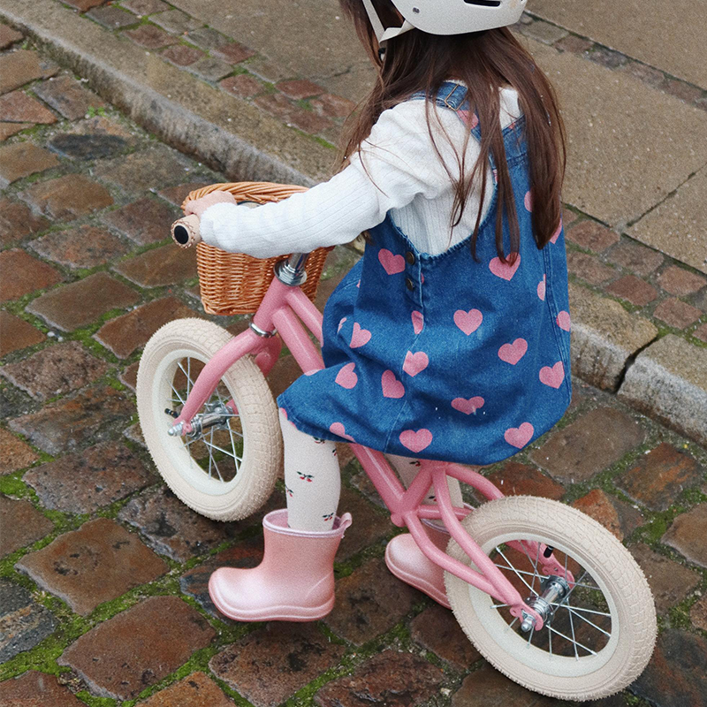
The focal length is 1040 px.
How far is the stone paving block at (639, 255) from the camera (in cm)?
361.5
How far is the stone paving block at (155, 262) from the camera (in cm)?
357.8
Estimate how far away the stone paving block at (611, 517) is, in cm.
289.1
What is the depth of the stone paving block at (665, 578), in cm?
272.1
